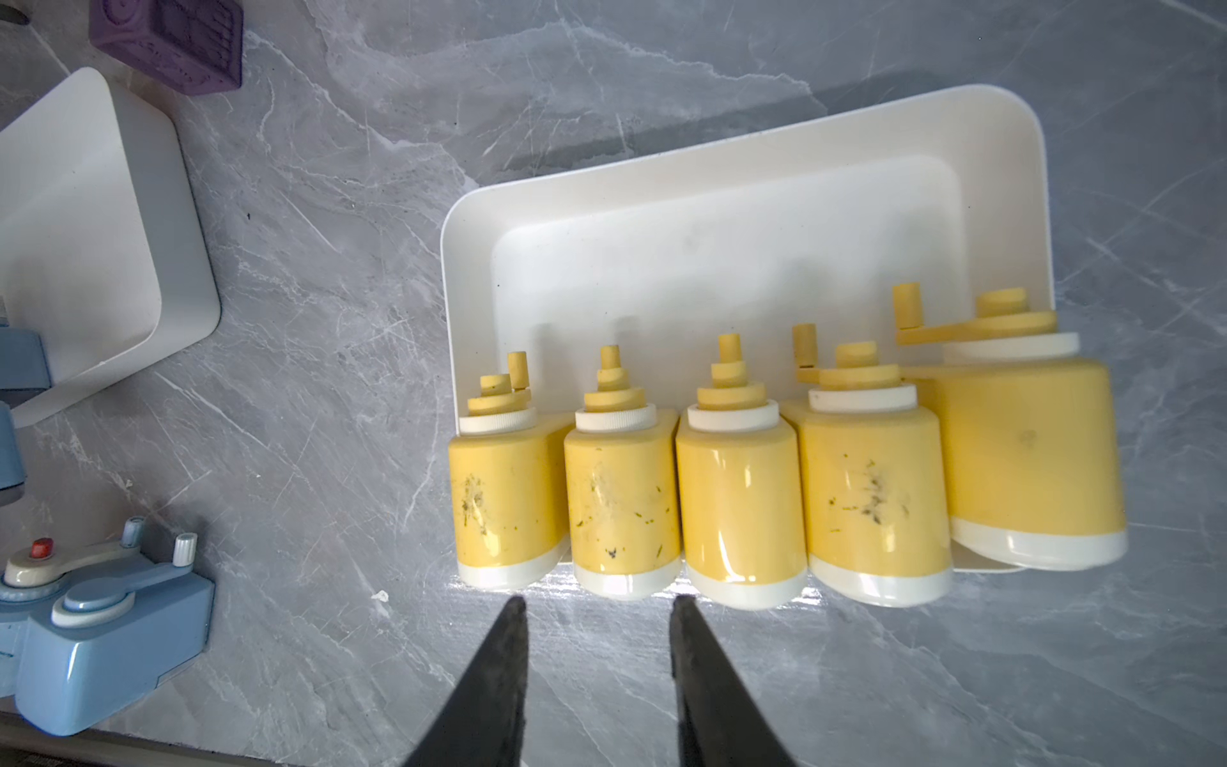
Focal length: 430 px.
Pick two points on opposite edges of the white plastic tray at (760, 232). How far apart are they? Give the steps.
Actual size ~ 27.2 cm
Edges: (449, 333), (1046, 205)
Size in pixels = sqrt((1046 - 449)**2 + (333 - 205)**2) = 611 px
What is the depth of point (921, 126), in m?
0.20
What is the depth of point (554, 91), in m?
0.26
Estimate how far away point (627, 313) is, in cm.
25.0
